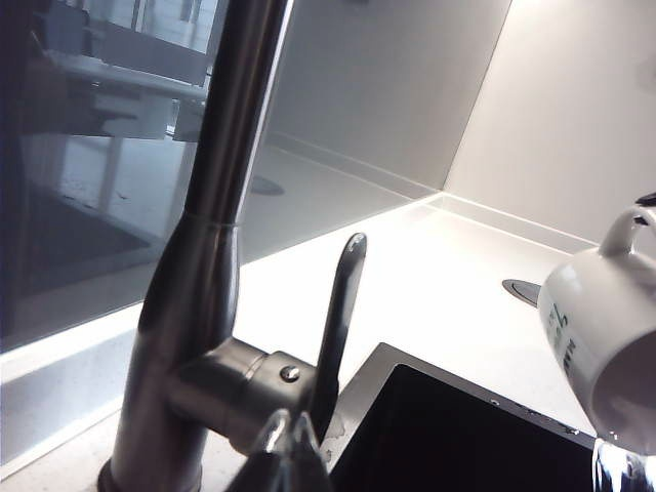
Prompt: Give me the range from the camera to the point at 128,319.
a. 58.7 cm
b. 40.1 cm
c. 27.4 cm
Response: c

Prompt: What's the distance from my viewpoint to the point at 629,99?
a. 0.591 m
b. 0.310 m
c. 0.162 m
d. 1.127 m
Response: d

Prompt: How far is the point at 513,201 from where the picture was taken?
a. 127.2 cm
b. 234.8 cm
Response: a

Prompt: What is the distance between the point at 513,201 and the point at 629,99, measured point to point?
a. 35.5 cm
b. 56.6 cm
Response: a

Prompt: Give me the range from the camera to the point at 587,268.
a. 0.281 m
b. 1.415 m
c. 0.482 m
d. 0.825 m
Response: a

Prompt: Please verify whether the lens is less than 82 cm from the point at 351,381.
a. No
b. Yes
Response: b

